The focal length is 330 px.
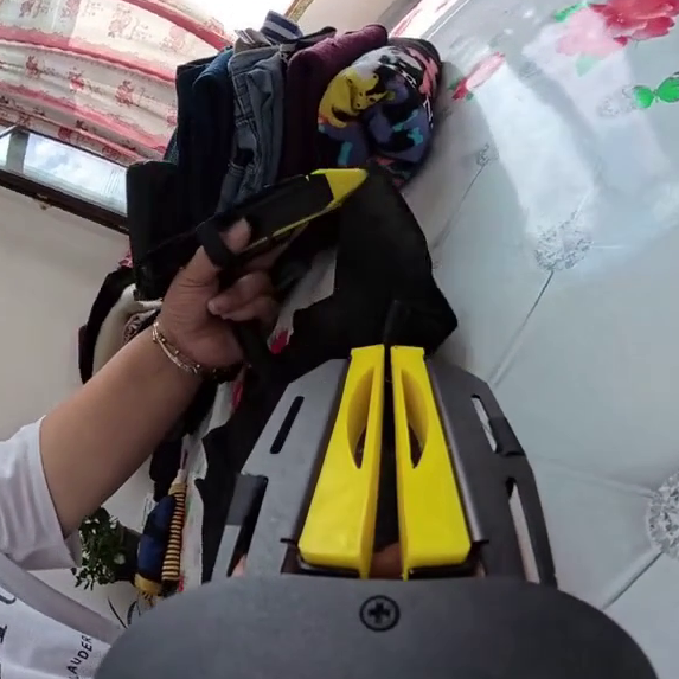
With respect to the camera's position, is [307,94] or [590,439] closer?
[590,439]

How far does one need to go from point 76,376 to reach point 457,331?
1970 millimetres

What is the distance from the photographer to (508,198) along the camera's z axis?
0.204 meters

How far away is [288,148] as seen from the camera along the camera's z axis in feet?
1.163

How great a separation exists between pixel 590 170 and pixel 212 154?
39.5 cm

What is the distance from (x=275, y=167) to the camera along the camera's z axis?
377 millimetres

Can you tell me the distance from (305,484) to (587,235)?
18.1 centimetres

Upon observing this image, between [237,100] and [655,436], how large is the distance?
447 mm

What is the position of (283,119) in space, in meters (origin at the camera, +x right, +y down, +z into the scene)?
(-0.067, -0.250, 0.330)

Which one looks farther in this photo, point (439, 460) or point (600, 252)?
point (600, 252)

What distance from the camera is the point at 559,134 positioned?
177 mm

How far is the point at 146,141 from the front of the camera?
56.76 inches

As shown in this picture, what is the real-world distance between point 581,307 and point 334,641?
0.166 meters

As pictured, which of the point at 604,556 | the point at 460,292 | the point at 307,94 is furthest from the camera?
the point at 307,94

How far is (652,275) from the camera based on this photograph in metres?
0.106

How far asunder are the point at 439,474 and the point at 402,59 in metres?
0.409

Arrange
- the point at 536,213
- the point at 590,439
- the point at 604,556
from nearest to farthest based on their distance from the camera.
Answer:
the point at 604,556, the point at 590,439, the point at 536,213

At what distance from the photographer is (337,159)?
0.342 metres

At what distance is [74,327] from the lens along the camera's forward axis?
1571 millimetres

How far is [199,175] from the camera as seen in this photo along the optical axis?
0.379m

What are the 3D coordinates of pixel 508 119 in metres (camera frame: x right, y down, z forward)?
(0.145, -0.197, 0.232)

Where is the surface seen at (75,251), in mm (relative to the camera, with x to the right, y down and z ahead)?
(-1721, -581, 1738)

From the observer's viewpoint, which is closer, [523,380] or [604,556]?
[604,556]
